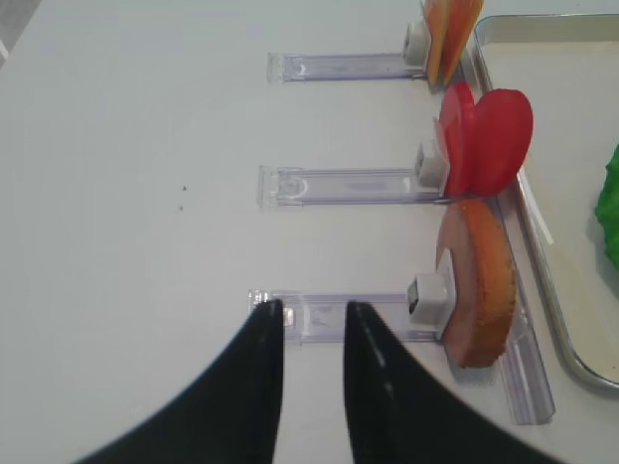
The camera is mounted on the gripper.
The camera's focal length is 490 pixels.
(1) Depth of the surface at x=485, y=153 from the viewer?
a) 33.2 centimeters
b) 66.0 centimeters
c) 131.2 centimeters
Solution: a)
(2) Estimate depth: the surface at x=373, y=370.
a) 6.2 centimeters
b) 12.1 centimeters
c) 8.6 centimeters
Solution: c)
(3) Give me the range from the camera to the surface at x=604, y=362.
a) 18.5 centimeters
b) 30.6 centimeters
c) 6.8 centimeters
d) 11.2 centimeters
Solution: b)
(4) Please report the distance between the lens and the surface at x=413, y=181.
a) 27.4 centimeters
b) 39.4 centimeters
Solution: b)
(5) I need to know which of the surface at x=111, y=289 and the surface at x=258, y=386 is farther from the camera.
a) the surface at x=111, y=289
b) the surface at x=258, y=386
Solution: a)
(6) What's the distance from my viewpoint to the surface at x=600, y=76?
a) 88.8 centimeters
b) 176.9 centimeters
c) 44.6 centimeters
Solution: c)
(7) What's the straight distance from the surface at x=373, y=370 over to the surface at x=604, y=362?
a) 15.6 centimeters
b) 94.1 centimeters
c) 51.6 centimeters
d) 28.3 centimeters
Solution: d)
